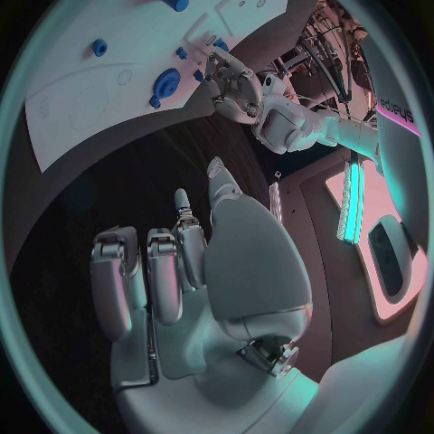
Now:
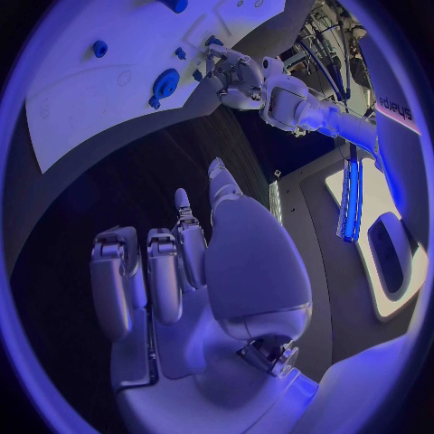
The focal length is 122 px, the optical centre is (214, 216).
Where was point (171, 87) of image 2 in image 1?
[172, 87]
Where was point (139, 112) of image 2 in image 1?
[140, 112]
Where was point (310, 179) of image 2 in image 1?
[310, 181]
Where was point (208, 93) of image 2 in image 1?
[209, 93]
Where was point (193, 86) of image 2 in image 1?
[194, 86]
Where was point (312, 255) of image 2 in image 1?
[312, 257]
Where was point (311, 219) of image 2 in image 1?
[311, 220]
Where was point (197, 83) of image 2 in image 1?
[198, 83]
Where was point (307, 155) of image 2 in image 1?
[308, 156]
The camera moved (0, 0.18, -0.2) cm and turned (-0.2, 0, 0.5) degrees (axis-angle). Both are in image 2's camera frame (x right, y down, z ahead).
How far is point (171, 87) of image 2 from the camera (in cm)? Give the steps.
In image 1: (172, 87)
Lens distortion: too large to triangulate
Depth by eye: about 18.6 cm
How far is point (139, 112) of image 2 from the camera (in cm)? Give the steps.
In image 1: (140, 112)
Lens distortion: too large to triangulate
Depth by eye: about 20.1 cm
